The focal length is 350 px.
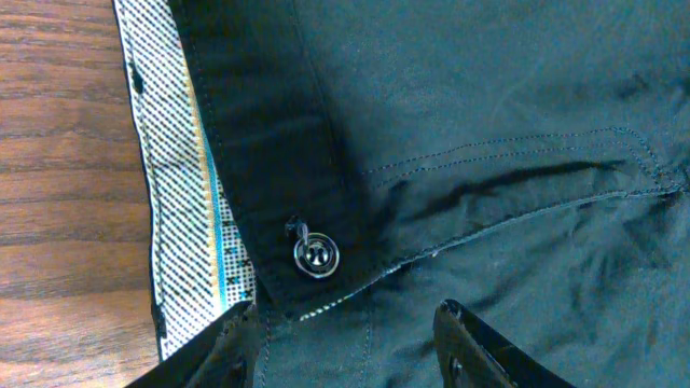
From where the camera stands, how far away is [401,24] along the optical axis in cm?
14.3

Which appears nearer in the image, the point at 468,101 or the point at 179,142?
the point at 179,142

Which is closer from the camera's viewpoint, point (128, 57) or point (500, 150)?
point (128, 57)

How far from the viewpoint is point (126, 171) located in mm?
112

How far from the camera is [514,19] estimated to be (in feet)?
0.542

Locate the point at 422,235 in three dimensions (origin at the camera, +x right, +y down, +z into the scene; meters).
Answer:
(0.028, 0.016, 0.134)

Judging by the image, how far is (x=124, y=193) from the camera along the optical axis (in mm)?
111

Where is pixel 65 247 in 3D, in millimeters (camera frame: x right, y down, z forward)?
(-86, 16, 105)

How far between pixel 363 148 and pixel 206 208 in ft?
0.197

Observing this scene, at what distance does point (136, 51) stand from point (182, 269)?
0.235ft

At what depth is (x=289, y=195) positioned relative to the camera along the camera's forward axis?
0.389 feet

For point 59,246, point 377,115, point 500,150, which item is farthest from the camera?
point 500,150

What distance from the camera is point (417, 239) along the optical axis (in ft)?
0.436

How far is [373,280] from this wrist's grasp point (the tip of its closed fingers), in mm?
28

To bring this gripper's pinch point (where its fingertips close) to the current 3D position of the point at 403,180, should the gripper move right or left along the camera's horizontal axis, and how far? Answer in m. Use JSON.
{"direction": "right", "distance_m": 0.023}

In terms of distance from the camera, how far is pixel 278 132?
0.120 m

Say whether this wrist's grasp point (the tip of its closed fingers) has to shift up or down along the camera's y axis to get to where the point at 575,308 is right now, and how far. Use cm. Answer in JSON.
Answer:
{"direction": "down", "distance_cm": 2.1}

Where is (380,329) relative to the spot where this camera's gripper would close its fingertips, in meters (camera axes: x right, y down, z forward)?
(0.013, 0.017, 0.036)

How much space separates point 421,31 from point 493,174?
68 millimetres

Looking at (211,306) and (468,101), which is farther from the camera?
(468,101)

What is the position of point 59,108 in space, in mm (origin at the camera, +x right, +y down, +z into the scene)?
(-88, -26, 106)

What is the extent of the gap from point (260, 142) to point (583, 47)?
176mm

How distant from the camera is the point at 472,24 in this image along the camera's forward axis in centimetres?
15.6

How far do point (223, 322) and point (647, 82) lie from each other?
0.250 meters

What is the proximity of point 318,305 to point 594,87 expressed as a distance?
0.595ft

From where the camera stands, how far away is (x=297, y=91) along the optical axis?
4.91 inches

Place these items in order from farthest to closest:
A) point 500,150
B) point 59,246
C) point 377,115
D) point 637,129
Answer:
point 637,129 → point 500,150 → point 377,115 → point 59,246
